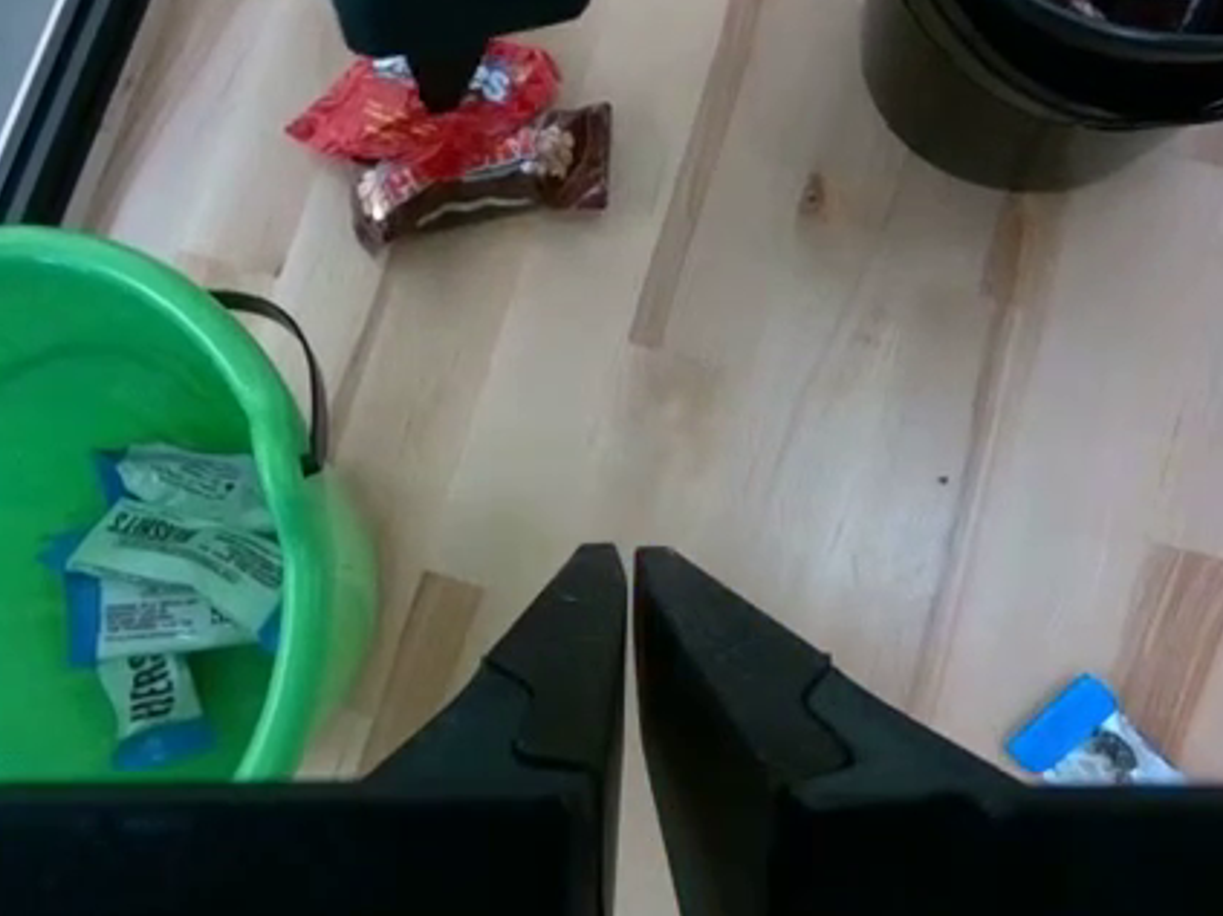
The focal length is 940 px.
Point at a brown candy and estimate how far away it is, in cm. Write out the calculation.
Location: (545, 169)
Edges: (352, 198), (609, 154)
Span in pixels = √((609 − 352)² + (198 − 154)²) = 261 px
True span ≈ 9.2 cm
Distance = focal length × true span ÷ span in pixels = 940 × 9.2 ÷ 261 = 33.1 cm
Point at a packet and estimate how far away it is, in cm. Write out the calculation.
Location: (166, 732)
Edges: (148, 656), (166, 764)
Span in pixels = √((166 − 148)² + (764 − 656)²) = 109 px
True span ≈ 3.6 cm
Distance = focal length × true span ÷ span in pixels = 940 × 3.6 ÷ 109 = 31.0 cm
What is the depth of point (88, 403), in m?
0.286
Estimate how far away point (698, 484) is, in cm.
31.6
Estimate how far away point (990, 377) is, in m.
0.308
